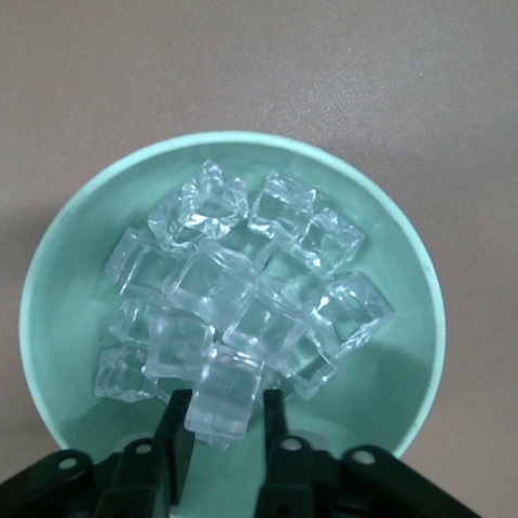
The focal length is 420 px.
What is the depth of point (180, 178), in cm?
14.2
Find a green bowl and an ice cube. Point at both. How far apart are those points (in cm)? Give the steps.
Green bowl: at (377, 404), depth ≈ 14.7 cm
Ice cube: at (214, 196), depth ≈ 14.3 cm
Gap across the image ≈ 9.2 cm
Depth gap = 14.7 - 14.3 = 0.4 cm
Distance = sqrt(gap across the image^2 + depth gap^2) = sqrt(9.2^2 + 0.4^2) = 9.2 cm
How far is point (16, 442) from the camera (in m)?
0.20
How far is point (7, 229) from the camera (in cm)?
17.8
